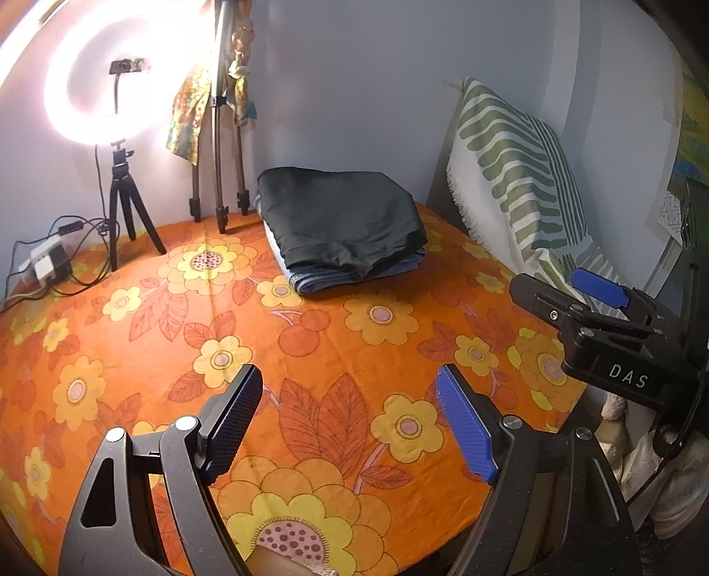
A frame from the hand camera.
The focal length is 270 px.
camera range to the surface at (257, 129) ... 45.9 cm
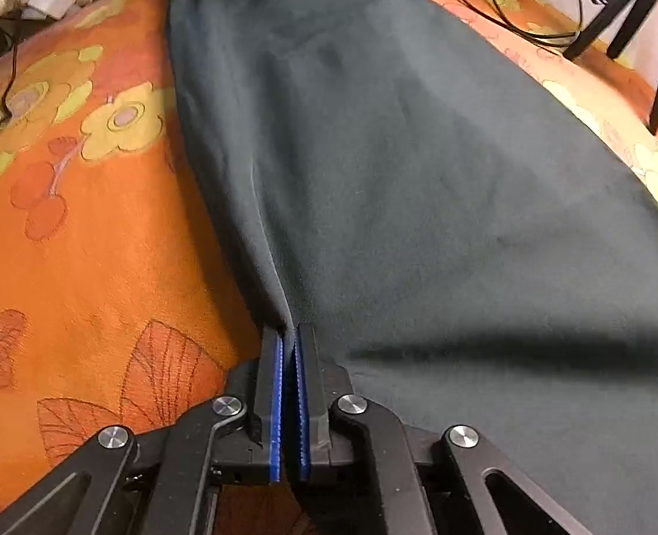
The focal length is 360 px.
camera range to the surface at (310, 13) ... 19.8 cm
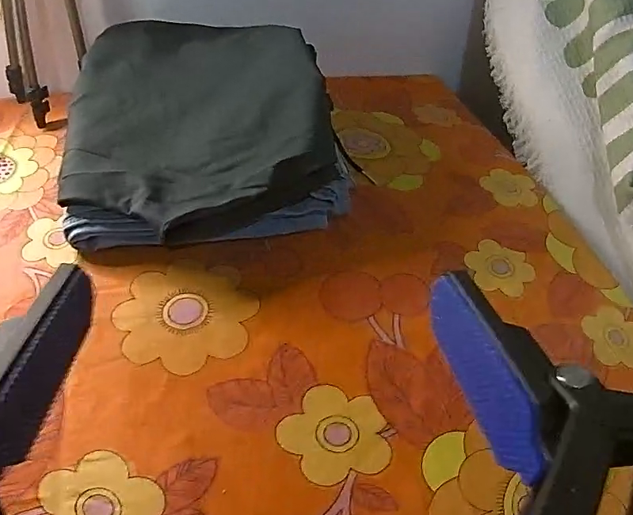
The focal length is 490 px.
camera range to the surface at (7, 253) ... 36.1 cm
